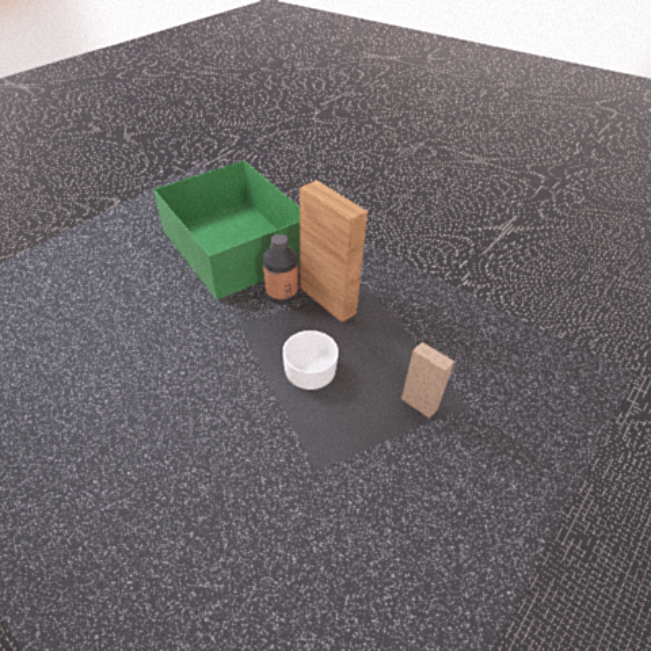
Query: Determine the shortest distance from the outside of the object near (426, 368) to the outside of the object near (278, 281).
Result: 0.288 m
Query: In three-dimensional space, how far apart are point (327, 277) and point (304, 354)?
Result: 0.145 m
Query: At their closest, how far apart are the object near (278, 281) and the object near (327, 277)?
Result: 0.009 m
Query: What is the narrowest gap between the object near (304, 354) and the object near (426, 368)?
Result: 0.113 m
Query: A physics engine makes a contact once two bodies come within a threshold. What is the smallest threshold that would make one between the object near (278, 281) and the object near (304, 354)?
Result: 0.122 m
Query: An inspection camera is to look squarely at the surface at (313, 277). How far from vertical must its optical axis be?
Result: 90 deg
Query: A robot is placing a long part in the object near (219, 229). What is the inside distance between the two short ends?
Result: 0.273 m
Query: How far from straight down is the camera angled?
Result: 44 deg
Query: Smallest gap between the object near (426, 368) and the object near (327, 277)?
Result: 0.185 m
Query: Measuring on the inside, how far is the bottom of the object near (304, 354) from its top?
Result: 0.041 m
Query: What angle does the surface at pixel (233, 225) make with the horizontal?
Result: 0 deg
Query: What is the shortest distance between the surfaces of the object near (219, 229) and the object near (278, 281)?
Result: 0.023 m
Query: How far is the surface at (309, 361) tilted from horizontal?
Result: 0 deg
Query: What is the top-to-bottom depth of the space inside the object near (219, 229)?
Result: 0.107 m
